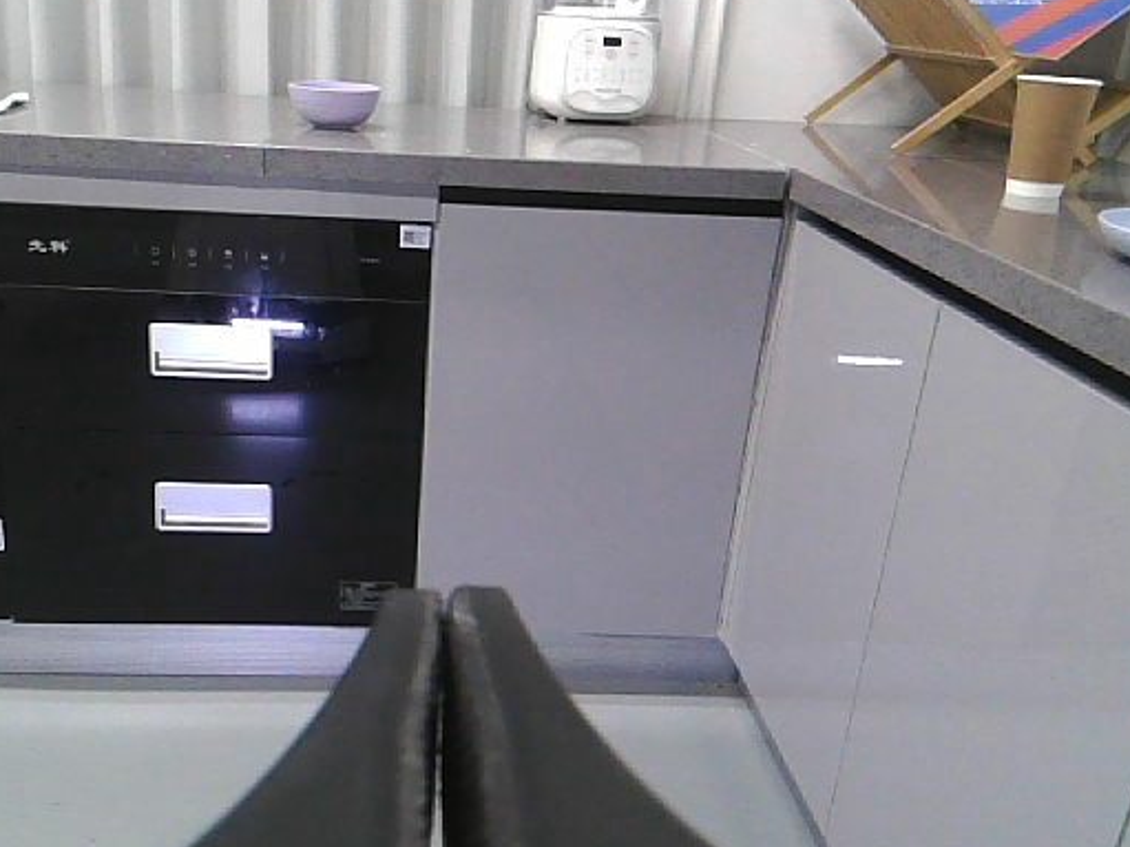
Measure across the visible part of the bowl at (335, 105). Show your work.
Real size ≈ 11.6 cm
Edge pixels: (293, 105), (374, 105)
Size in pixels = 374 − 293 = 81 px
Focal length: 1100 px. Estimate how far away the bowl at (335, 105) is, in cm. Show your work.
Depth = focal length × real size ÷ size in pixels = 1100 × 11.6 ÷ 81 = 157.5 cm
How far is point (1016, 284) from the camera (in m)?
0.957
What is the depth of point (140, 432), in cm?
155.0
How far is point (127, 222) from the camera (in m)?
1.441
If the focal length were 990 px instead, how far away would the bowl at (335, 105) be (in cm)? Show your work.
Depth = focal length × real size ÷ size in pixels = 990 × 11.6 ÷ 81 = 141.8 cm
